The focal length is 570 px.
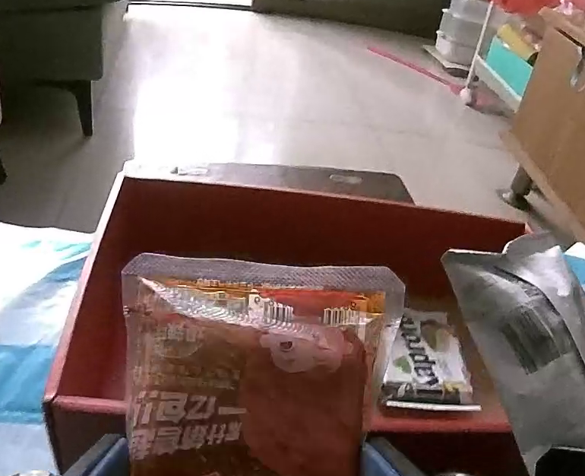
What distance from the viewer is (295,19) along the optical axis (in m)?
1.825

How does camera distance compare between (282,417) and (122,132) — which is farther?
(122,132)

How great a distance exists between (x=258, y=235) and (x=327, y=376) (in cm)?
22.1

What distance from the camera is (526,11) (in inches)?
42.89

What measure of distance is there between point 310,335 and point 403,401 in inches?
6.40

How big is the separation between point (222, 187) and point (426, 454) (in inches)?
7.95

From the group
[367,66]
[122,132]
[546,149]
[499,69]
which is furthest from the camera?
[367,66]

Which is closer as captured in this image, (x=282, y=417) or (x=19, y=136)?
(x=282, y=417)

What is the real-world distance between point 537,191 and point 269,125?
0.579 meters

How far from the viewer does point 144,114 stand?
1117 mm

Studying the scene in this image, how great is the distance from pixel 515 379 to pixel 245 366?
8.2 cm

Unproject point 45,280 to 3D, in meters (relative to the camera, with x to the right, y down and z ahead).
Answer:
(-0.159, 0.025, 0.341)

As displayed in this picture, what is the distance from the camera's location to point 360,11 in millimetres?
1888

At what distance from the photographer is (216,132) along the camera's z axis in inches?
43.60

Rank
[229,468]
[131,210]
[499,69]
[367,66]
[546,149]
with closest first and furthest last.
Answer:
1. [229,468]
2. [131,210]
3. [546,149]
4. [499,69]
5. [367,66]

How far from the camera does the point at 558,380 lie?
15.1cm

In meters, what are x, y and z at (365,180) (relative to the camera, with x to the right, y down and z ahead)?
(0.073, -0.057, 0.557)

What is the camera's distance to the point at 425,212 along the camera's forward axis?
1.211 ft

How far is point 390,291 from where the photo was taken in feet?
0.538

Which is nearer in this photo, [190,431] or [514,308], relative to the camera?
[190,431]

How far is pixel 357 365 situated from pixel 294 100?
1187mm

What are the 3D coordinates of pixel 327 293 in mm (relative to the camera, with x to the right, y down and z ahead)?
(10, 16, 159)

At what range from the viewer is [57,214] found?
31.86 inches
